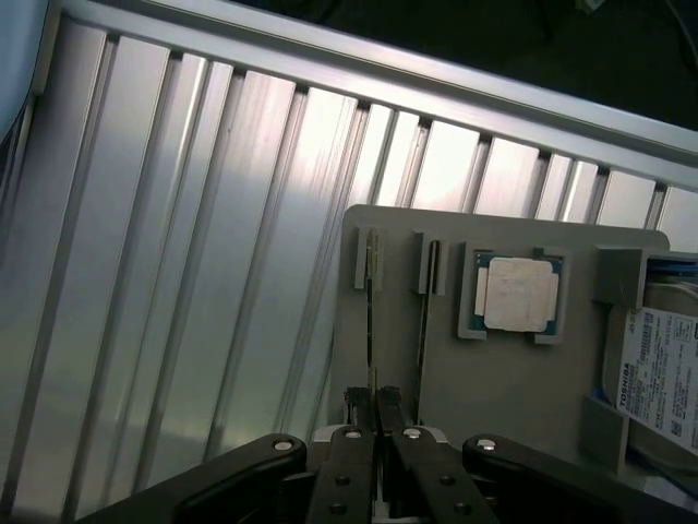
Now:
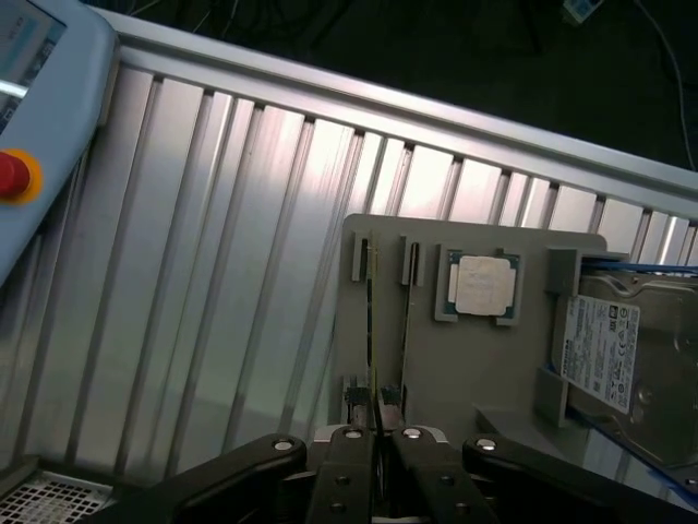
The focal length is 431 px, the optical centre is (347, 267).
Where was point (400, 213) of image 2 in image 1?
[414, 204]
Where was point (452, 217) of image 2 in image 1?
[477, 210]
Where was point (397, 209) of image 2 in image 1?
[410, 199]
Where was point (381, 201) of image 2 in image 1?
[390, 189]
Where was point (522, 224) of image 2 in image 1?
[565, 218]
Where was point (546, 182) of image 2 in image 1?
[594, 167]
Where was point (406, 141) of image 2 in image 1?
[421, 115]
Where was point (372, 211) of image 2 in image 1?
[379, 201]
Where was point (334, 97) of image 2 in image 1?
[332, 61]
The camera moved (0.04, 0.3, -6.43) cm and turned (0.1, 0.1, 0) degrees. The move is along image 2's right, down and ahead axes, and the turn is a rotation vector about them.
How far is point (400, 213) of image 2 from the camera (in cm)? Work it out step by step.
In image 1: (414, 204)
Lens distortion: small
With the camera's turn undone = (414, 204) rotated by (-0.1, -0.1, 0) degrees = (413, 205)
Shift in x = 413 − 400 = 13 px
Pixels from centre = 413 − 347 = 66 px
Depth = (focal length × move right − pixels from centre × move ahead) / shift = (431 × 0.04 − 66 × (-6.43)) / 13 = (17.24 − (-424.38)) / 13 = 441.62 / 13 = 34.0 cm
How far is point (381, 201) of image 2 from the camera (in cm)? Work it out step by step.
In image 1: (390, 189)
Lens distortion: small
With the camera's turn undone = (390, 189) rotated by (-0.1, -0.1, 0) degrees = (389, 190)
Shift in y = 190 − 201 = -11 px
Pixels from centre = 190 − 267 = -77 px
Depth = (focal length × move down − pixels from centre × move ahead) / shift = (431 × 0.3 − (-77) × (-6.43)) / (-11) = (129.3 − 495.11) / (-11) = -365.81 / (-11) = 33.3 cm
